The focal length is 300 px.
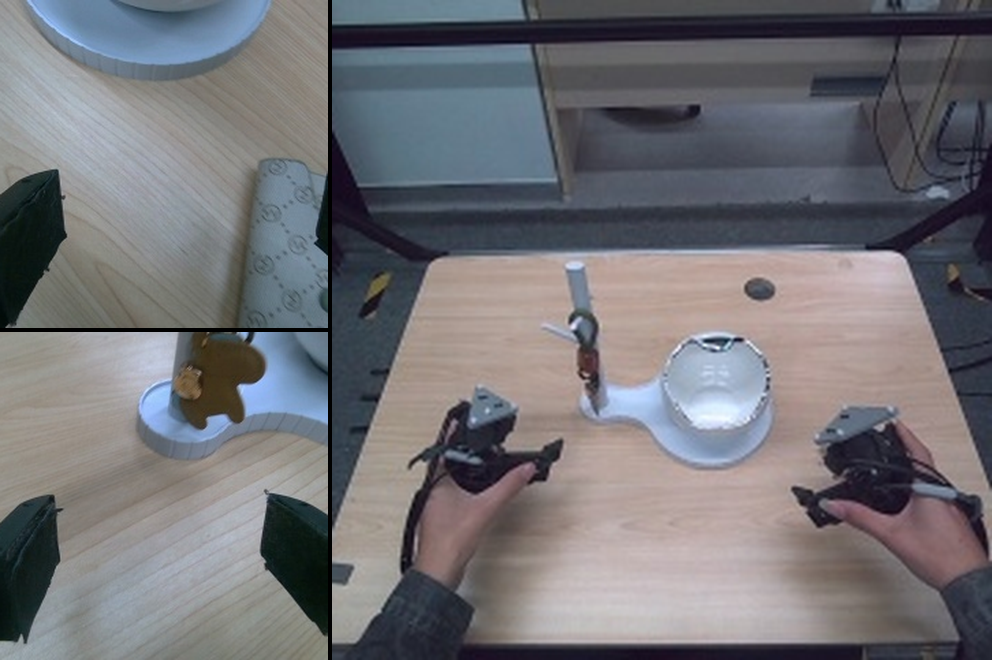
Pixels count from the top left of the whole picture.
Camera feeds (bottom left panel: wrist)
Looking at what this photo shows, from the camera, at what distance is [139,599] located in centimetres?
14.0

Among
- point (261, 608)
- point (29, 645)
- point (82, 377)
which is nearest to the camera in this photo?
point (29, 645)

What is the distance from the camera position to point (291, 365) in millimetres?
229

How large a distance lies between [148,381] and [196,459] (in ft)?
0.255

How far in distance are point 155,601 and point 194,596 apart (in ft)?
0.063

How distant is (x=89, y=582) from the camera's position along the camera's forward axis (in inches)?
5.53

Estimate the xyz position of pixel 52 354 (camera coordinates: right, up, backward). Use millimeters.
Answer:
(-89, 113, -228)

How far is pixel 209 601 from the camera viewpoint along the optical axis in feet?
0.473

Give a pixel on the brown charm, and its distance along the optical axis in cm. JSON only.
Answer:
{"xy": [220, 373], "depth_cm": 14.8}

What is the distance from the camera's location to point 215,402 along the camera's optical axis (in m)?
0.161

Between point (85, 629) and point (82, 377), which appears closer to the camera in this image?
point (85, 629)

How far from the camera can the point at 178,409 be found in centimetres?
18.0

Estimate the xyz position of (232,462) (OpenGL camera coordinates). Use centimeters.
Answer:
(4.2, 2.1, -19.1)

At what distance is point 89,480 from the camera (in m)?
0.171

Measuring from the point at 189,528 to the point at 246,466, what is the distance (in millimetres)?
58

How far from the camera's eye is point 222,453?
194 mm

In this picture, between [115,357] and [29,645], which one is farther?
[115,357]

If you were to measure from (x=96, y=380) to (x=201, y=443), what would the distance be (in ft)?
0.322
